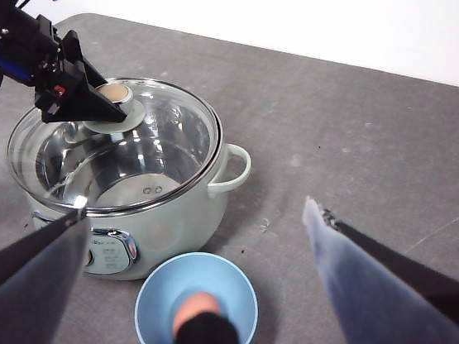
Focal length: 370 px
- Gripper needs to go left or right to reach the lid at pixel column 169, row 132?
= left
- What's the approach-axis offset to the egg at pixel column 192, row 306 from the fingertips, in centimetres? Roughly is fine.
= 18
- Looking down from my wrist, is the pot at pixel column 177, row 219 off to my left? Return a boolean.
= true
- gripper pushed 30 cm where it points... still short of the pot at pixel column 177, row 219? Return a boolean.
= false
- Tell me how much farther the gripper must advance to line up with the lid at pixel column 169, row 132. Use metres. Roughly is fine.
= 0.37
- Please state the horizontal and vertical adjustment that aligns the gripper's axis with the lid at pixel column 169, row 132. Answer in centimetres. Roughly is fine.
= left: 4 / down: 10
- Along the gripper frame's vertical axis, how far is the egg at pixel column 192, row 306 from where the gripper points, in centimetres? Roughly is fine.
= down: 22
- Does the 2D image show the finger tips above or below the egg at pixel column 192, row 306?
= above
